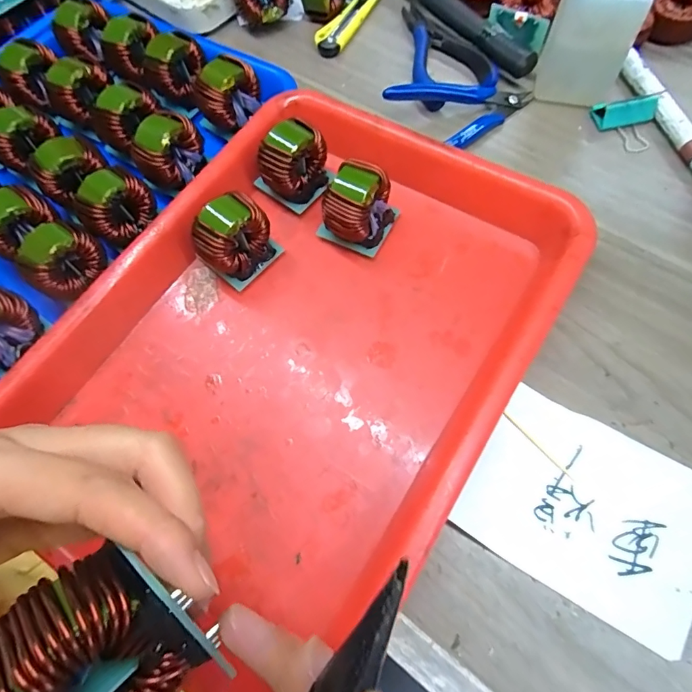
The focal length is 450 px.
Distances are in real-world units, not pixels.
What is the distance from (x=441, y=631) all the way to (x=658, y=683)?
0.336ft

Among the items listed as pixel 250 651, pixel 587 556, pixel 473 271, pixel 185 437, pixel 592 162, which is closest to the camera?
pixel 250 651

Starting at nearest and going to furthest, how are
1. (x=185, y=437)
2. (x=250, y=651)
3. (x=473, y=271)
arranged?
(x=250, y=651) → (x=185, y=437) → (x=473, y=271)

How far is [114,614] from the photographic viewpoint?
113mm

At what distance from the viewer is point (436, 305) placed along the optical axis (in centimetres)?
30.0

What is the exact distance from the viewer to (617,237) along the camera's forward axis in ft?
1.028

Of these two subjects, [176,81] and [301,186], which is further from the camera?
[176,81]

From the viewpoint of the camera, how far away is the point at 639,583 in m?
0.229

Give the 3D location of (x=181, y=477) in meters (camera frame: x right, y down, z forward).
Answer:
(-0.051, 0.041, 0.139)

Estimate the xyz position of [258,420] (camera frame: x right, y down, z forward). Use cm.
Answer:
(-5.4, 4.6, 27.5)

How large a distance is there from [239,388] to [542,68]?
35.2cm

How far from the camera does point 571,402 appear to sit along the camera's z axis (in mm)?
270

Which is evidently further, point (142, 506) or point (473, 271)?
point (473, 271)

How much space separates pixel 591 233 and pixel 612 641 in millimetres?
221

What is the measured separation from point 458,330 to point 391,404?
66mm

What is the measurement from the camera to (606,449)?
0.256 meters

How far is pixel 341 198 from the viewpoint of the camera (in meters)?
0.284

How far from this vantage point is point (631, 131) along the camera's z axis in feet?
1.148

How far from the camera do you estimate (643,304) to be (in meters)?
0.293

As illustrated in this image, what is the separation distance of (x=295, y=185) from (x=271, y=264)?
0.059 meters

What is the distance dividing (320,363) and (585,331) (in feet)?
0.562

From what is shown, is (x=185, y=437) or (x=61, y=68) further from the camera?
(x=61, y=68)

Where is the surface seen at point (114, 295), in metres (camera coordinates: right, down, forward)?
(-0.151, -0.033, 0.290)
